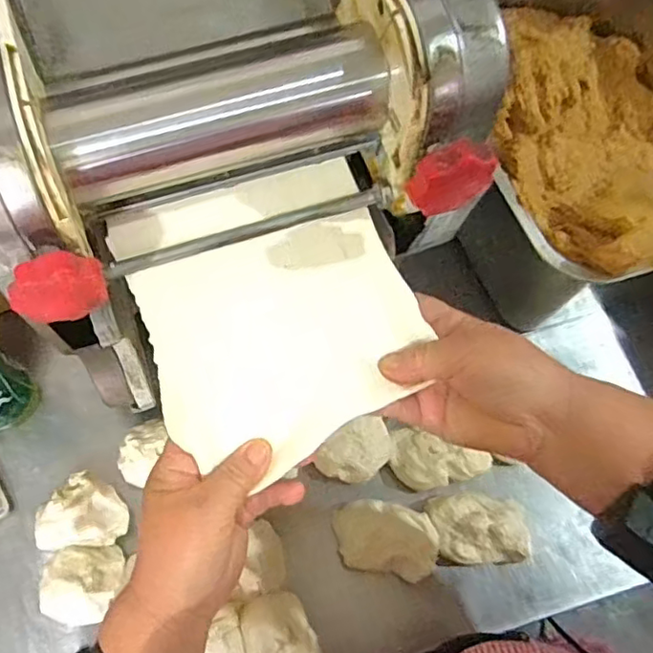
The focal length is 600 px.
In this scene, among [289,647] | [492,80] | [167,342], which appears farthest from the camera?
[289,647]

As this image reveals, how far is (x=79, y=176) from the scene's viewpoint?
1.110 feet

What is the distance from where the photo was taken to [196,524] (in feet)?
1.060

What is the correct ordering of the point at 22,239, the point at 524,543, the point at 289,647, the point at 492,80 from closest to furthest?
the point at 22,239
the point at 492,80
the point at 289,647
the point at 524,543

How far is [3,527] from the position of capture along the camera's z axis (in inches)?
20.00

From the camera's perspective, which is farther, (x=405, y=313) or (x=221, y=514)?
(x=405, y=313)

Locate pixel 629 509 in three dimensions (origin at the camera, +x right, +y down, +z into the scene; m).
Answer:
(0.140, 0.086, 0.297)

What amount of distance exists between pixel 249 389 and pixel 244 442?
3.2 centimetres

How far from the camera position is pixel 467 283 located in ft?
2.194

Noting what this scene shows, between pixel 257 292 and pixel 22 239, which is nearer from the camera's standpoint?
pixel 22 239

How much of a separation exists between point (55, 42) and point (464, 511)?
1.507 feet

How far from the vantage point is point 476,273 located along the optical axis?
2.178 ft

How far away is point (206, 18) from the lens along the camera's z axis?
0.368 metres

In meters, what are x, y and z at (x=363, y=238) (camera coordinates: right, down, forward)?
(0.022, -0.055, 0.391)

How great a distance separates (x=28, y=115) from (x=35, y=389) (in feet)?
1.238

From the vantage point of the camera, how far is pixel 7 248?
0.926 feet

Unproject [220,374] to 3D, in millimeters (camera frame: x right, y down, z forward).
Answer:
(-65, 29, 362)

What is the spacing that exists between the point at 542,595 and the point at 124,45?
533 millimetres

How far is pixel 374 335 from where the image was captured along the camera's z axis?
384 mm

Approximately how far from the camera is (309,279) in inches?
15.12

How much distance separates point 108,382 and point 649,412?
396 mm

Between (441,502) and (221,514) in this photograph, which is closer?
(221,514)

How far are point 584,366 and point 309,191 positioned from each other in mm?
377
